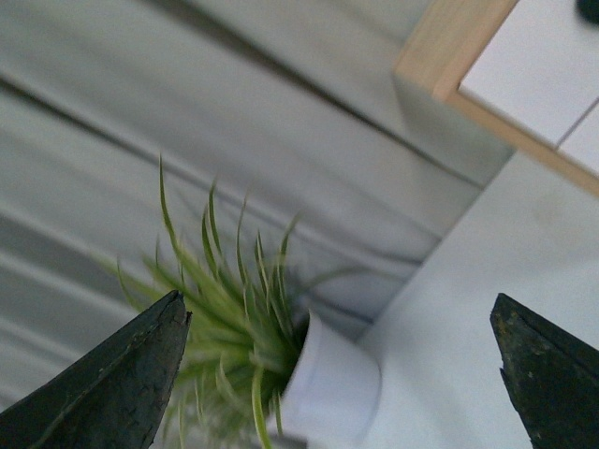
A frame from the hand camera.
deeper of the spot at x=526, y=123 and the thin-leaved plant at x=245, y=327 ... the thin-leaved plant at x=245, y=327
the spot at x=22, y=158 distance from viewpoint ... 516mm
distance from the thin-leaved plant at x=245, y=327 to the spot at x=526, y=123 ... 384mm
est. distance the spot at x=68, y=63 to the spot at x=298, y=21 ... 290mm
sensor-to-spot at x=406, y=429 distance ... 442mm
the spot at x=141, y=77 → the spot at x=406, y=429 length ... 542mm
